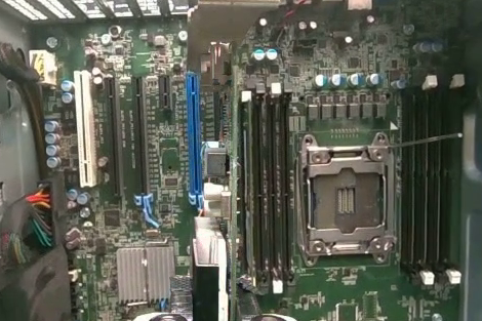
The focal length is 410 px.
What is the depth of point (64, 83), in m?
0.302
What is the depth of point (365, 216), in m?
0.313
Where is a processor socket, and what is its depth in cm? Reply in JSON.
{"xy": [345, 183], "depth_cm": 31.1}
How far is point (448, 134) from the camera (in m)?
0.307
